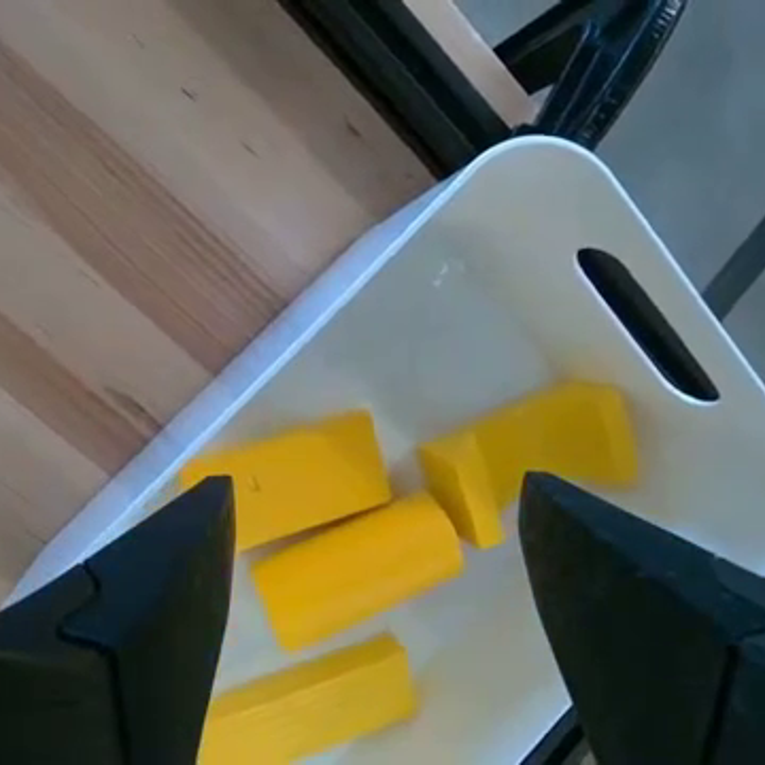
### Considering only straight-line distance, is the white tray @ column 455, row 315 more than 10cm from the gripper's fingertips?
yep

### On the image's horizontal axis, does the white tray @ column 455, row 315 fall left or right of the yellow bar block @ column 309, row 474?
right

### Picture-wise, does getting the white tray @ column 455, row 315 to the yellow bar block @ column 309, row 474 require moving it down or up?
down

